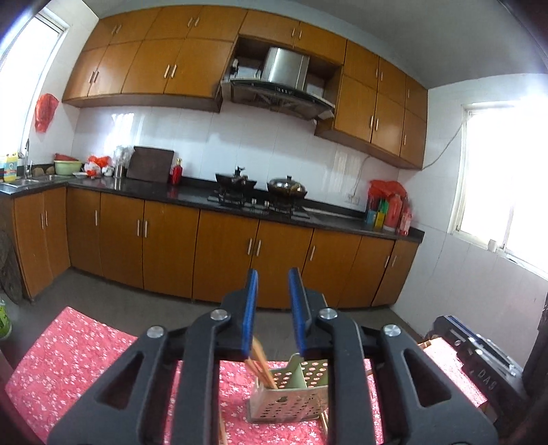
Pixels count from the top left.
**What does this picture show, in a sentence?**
It shows a kitchen with wooden cabinets and a dark counter, seen past a black gripper above a patterned surface with a utensil holder on it.

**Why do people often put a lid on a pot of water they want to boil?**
The lid traps heat, so the water boils faster.

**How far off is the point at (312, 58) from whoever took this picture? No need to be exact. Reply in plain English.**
The camera is 4 ft from the point at (312, 58).

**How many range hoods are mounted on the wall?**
There is one range hood.

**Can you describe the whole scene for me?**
This is a kitchen with brown wooden cabinets above and below a dark counter that holds a stove and various kitchen items. In front is a surface with a red and white patterned cover and a pale perforated holder with utensils in it. Black gripper parts reach in from the bottom, and bright windows are on both sides.

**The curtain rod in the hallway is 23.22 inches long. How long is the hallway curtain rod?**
23.22 inches

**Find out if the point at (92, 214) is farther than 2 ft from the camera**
Yes.

